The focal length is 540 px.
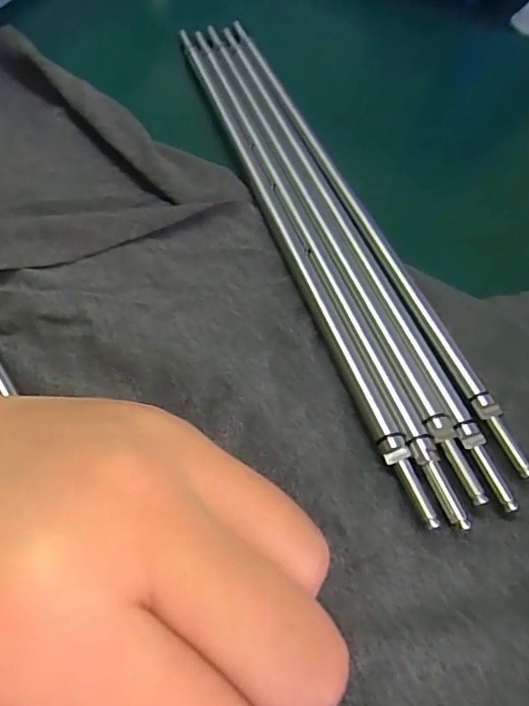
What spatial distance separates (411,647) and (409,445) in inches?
2.02

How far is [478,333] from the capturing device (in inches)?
7.37

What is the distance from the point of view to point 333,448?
159 mm

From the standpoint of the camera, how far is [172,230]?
20.4cm

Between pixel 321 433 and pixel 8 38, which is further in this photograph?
pixel 8 38

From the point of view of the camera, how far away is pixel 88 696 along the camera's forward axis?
74 millimetres

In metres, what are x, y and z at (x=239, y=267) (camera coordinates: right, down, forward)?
(-0.009, -0.032, 0.200)

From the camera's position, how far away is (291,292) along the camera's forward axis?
0.641ft

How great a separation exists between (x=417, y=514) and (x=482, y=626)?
0.030 meters

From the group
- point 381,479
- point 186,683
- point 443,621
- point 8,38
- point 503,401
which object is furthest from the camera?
point 8,38

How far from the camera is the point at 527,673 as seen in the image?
0.427 ft

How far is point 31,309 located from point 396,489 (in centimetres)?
12.6

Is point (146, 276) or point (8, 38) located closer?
point (146, 276)

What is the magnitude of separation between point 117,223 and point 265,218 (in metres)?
0.056

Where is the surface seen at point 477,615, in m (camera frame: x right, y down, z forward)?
(0.053, 0.066, 0.136)

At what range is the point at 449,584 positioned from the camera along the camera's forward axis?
0.462 feet

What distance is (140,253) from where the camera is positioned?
0.655ft

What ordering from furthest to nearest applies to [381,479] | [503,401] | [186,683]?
1. [503,401]
2. [381,479]
3. [186,683]

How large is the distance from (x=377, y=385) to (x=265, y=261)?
2.57 inches

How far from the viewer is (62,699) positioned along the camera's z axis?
0.073 m

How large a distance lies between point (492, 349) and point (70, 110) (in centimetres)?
19.6

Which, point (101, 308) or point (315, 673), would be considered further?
point (101, 308)

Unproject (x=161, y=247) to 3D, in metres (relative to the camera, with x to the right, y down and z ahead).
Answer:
(-0.038, -0.039, 0.202)
